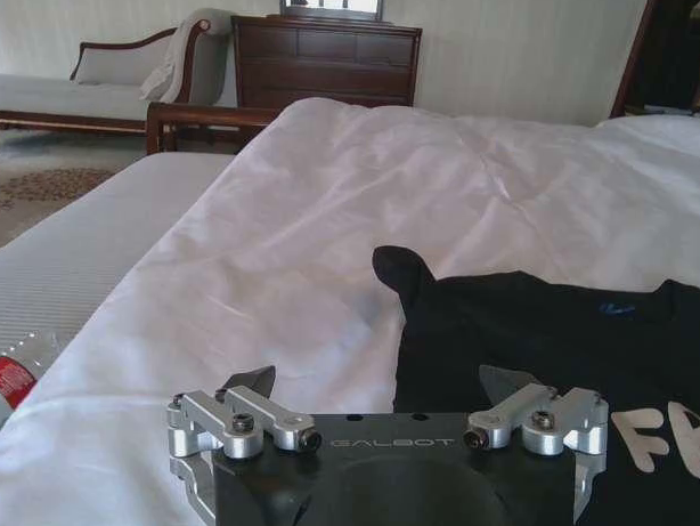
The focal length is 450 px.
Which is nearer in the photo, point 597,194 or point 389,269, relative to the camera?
point 389,269

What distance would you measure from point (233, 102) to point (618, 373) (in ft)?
10.655

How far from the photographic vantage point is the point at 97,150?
2981mm

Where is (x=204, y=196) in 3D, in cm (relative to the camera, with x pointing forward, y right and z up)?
(62.6, -20.1, 9.2)

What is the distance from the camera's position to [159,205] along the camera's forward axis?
1.078m

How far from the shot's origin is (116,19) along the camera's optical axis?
10.310 ft

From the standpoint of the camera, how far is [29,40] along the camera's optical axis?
3.199 meters

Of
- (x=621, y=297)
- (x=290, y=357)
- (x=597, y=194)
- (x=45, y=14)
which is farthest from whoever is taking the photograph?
(x=45, y=14)

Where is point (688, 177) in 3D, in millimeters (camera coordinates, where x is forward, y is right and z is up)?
(901, 685, 173)

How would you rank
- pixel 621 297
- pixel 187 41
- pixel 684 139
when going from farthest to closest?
pixel 187 41, pixel 684 139, pixel 621 297

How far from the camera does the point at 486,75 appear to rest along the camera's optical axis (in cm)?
328.3

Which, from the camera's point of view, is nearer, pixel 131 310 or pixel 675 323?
pixel 131 310

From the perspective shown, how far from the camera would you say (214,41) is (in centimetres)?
275.6

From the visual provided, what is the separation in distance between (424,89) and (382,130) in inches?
95.59

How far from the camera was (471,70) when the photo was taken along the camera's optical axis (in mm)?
3269

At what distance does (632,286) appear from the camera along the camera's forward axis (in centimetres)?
49.4

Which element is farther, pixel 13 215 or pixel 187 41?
pixel 187 41

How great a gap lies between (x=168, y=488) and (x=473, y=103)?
3.548 m

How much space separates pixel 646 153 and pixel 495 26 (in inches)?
98.00

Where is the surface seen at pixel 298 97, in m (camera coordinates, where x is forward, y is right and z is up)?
(2.944, -0.337, 1.076)

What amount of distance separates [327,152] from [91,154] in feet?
8.429

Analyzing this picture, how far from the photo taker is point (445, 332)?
35.9cm

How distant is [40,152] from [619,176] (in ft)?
10.565
